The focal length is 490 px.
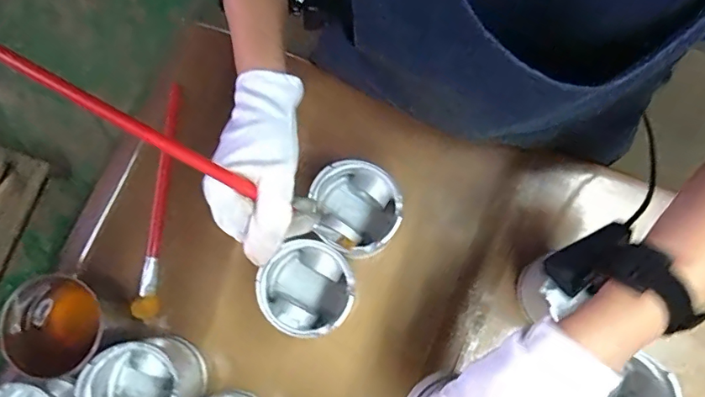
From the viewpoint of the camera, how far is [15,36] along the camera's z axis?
154.6 cm

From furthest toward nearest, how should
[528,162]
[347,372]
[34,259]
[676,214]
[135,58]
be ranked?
1. [135,58]
2. [34,259]
3. [528,162]
4. [347,372]
5. [676,214]

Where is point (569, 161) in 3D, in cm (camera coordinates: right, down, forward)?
(25.9, -4.5, 59.3)

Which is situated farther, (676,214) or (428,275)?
(428,275)

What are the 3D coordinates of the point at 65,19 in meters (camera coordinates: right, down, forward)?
(-0.972, -0.604, 1.652)

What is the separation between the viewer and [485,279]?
552 mm

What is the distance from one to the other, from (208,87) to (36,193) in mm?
1125

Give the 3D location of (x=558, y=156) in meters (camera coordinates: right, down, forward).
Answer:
(0.249, -0.050, 0.598)

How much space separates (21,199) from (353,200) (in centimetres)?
128.8

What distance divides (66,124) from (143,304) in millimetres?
1218

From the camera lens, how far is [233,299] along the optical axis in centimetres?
53.5

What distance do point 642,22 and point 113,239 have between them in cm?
54.2

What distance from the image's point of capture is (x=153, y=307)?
0.538 metres

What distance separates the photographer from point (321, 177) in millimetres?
486

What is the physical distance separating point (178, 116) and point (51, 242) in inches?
45.69

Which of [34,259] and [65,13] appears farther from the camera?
[65,13]

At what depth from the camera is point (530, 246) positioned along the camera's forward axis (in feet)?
1.844

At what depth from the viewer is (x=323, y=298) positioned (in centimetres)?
51.9

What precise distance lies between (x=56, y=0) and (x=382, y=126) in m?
1.628

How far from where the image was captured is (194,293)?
1.804ft

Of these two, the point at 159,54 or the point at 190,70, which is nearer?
the point at 190,70

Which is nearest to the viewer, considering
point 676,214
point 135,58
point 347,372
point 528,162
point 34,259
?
point 676,214

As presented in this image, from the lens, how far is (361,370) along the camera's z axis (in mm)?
538
